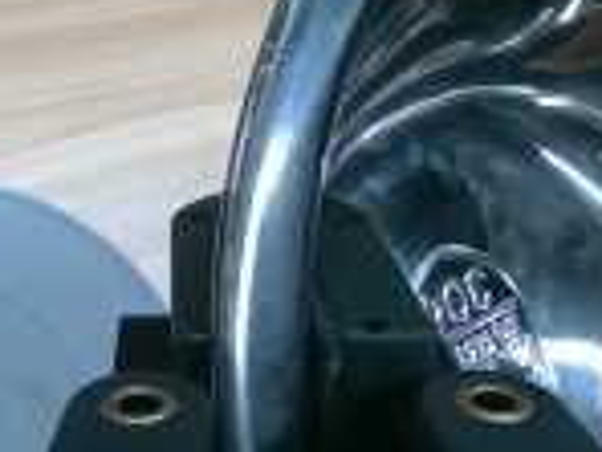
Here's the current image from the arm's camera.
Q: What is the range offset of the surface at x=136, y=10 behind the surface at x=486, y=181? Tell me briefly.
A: Approximately 8.3 inches.
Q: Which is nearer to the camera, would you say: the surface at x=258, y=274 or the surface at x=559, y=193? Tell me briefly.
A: The surface at x=258, y=274, I think.
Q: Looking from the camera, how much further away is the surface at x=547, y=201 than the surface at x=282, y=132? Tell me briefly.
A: Around 2.6 inches deeper.
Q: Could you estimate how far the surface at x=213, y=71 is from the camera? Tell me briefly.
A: Roughly 14.0 inches from the viewpoint.
